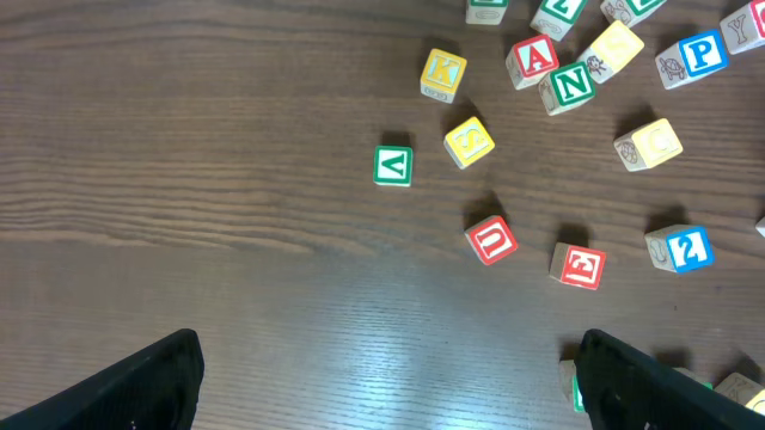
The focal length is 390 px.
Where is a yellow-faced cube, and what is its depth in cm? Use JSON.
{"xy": [469, 142], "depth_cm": 31.2}
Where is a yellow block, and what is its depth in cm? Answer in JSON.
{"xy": [617, 45], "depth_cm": 30.0}
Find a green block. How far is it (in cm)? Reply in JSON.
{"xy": [395, 157], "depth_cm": 31.7}
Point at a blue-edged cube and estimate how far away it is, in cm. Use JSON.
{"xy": [681, 251], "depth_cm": 29.8}
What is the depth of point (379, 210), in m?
0.350
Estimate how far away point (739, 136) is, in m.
0.322
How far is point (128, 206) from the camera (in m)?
0.373
